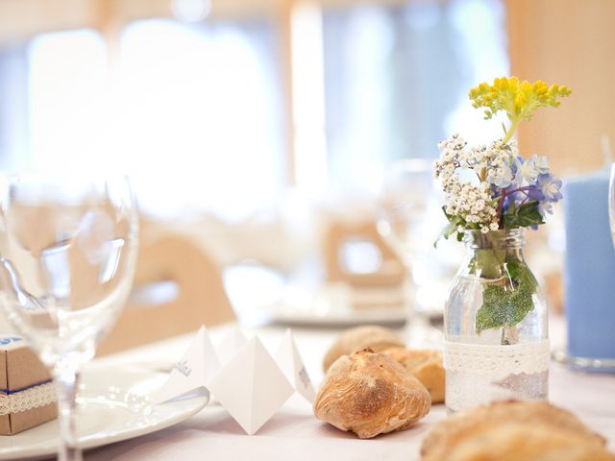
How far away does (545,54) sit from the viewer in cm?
146

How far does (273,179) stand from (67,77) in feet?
7.37

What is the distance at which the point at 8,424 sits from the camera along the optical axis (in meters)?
0.63

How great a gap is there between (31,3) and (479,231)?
25.1 ft

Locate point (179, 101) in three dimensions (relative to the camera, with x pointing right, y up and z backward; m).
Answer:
(-1.08, 1.09, -6.87)

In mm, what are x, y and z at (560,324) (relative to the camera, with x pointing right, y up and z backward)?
(388, -144, -1249)

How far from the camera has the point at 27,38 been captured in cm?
752

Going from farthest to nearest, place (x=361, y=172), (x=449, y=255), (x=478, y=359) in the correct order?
(x=361, y=172)
(x=449, y=255)
(x=478, y=359)

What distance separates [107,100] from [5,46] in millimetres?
1185

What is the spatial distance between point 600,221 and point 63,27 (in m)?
7.21

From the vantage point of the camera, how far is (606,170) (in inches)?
35.8

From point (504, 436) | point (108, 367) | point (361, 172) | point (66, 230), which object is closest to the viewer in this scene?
point (504, 436)

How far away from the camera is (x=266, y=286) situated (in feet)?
11.6

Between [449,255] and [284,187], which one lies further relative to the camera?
[284,187]

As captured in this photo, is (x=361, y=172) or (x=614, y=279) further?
(x=361, y=172)

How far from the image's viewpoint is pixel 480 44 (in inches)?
239

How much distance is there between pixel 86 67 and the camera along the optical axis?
24.3 feet

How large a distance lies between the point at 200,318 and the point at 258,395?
35.9 inches

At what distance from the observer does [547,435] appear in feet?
1.26

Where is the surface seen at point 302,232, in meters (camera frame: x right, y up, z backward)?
(-0.04, -0.02, -5.82)

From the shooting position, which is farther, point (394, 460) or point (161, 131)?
point (161, 131)

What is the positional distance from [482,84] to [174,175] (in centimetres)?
647

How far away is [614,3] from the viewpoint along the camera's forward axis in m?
3.47
